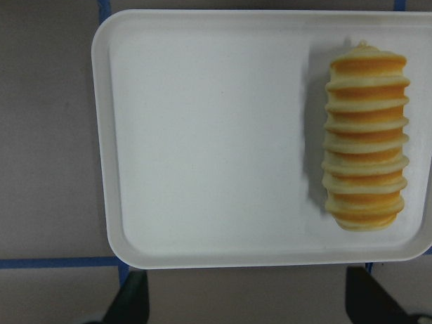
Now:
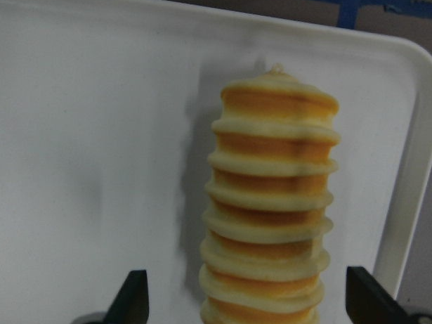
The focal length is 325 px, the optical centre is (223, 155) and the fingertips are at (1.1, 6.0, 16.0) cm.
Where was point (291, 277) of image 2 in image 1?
[391, 170]
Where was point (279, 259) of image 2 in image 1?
[382, 161]
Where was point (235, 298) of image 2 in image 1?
[357, 190]
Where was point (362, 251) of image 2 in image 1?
[422, 156]
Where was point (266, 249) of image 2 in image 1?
[374, 156]
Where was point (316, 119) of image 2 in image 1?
[397, 71]
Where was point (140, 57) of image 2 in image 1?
[269, 48]
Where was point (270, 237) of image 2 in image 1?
[376, 148]
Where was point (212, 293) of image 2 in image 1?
[339, 191]
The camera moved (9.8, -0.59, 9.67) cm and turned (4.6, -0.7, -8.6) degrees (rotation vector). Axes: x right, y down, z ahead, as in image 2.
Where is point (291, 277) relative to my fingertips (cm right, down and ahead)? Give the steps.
Same point in image 1: (391, 170)
Lens distortion: small
With the camera's turn undone = (391, 170) rotated by (-4.6, 0.7, 8.6) degrees = (392, 222)
Disparity in x = 392 - 291 = 101 px
Pixels from centre = 392 - 223 = 169 px
Depth = (focal length * move right - pixels from centre * move ahead) / disparity = (325 * 9.8 - 169 * 9.67) / 101 = (3185 - 1634.23) / 101 = 1550.77 / 101 = 15.4 cm
Right of the camera = (x - centre x) * depth / focal length = (291 - 223) * 15.4 / 325 = 3.2 cm
Down from the camera = (y - centre y) * depth / focal length = (277 - 155) * 15.4 / 325 = 5.8 cm
Offset = (right, down, depth) - fingertips = (3.2, 5.8, 15.4) - (1.1, 6.0, 16.0) = (2.1, -0.2, -0.6) cm
Between the fingers? maybe
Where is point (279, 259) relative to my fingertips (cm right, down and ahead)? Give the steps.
Same point in image 1: (382, 161)
Lens distortion: small
With the camera's turn undone = (382, 161) rotated by (-4.6, 0.7, 8.6) degrees = (383, 212)
Disparity in x = 383 - 279 = 104 px
Pixels from centre = 383 - 223 = 160 px
Depth = (focal length * move right - pixels from centre * move ahead) / disparity = (325 * 9.8 - 160 * 9.67) / 104 = (3185 - 1547.2) / 104 = 1637.8 / 104 = 15.7 cm
Right of the camera = (x - centre x) * depth / focal length = (279 - 223) * 15.7 / 325 = 2.7 cm
Down from the camera = (y - centre y) * depth / focal length = (259 - 155) * 15.7 / 325 = 5.0 cm
Offset = (right, down, depth) - fingertips = (2.7, 5.0, 15.7) - (1.1, 6.0, 16.0) = (1.6, -1.0, -0.3) cm
Between the fingers? yes
